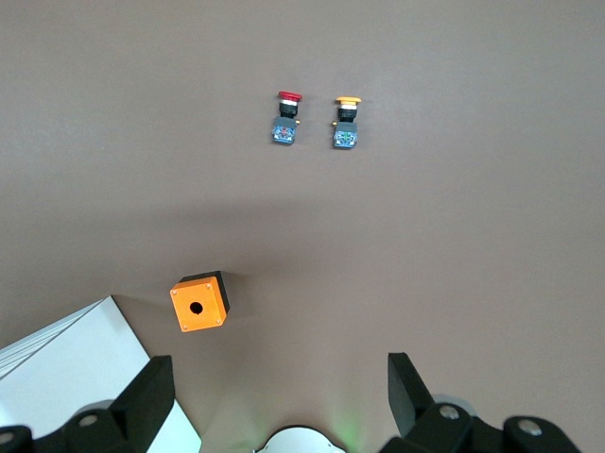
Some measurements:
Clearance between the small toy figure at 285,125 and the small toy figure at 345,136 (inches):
2.1 inches
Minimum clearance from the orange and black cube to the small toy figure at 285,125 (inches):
9.5 inches
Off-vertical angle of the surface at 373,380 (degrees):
90°
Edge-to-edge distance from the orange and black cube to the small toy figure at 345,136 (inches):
11.5 inches
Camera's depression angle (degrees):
78°
